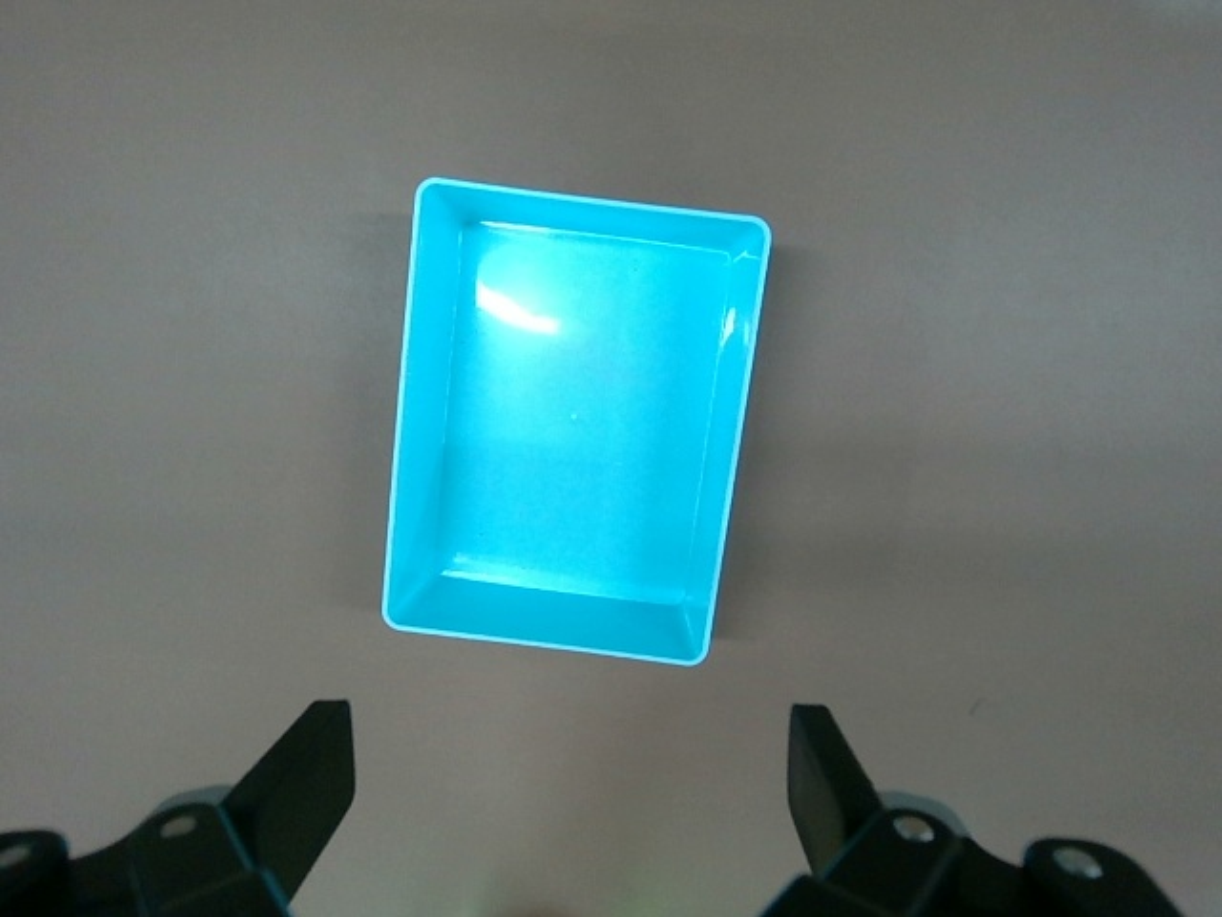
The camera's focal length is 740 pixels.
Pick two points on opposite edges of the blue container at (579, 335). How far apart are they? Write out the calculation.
Physical span ≈ 24.3 cm
Opposite edges: (399, 402), (737, 443)
Apparent span = √((737 - 399)² + (443 - 402)²) = 340 px
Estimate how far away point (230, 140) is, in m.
0.58
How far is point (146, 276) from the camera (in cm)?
59.7
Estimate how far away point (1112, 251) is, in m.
0.59
